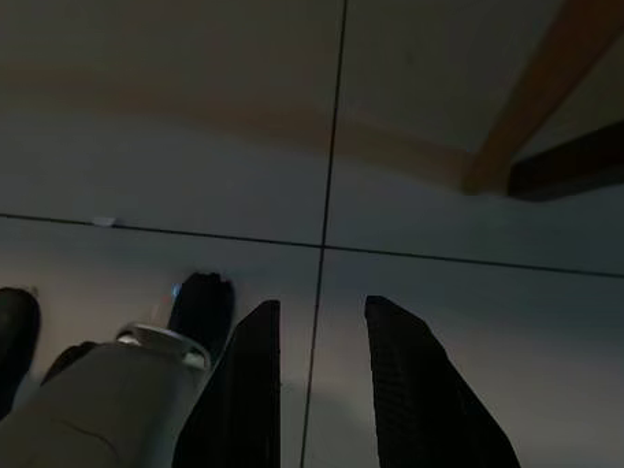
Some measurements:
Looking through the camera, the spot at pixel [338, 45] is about 0.69 m away.
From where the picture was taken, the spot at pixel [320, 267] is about 0.65 m away.
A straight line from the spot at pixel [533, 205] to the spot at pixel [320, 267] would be 0.27 m long.
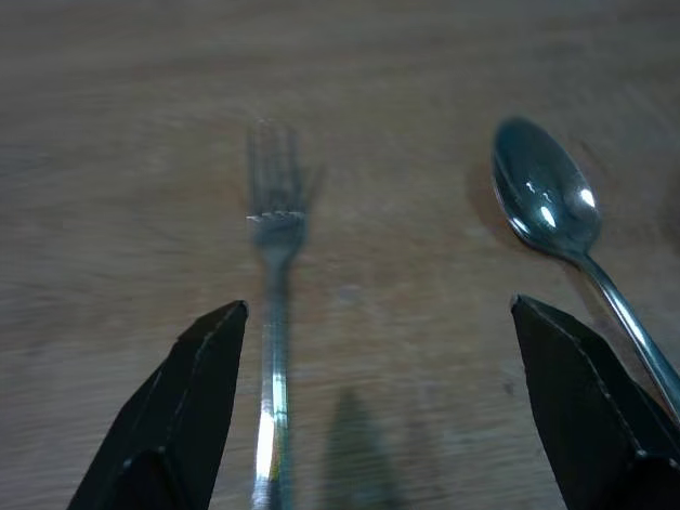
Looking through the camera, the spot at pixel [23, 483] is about 0.14 m away.
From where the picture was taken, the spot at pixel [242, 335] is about 0.10 m away.
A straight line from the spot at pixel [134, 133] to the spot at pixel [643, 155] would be 0.27 m long.
